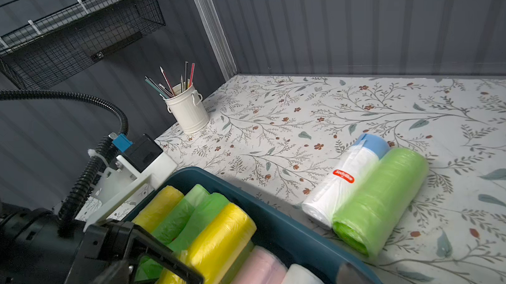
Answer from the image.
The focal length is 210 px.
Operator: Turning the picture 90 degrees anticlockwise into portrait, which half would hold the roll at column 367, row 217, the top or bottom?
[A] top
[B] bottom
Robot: A
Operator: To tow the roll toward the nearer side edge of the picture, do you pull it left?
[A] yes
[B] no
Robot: B
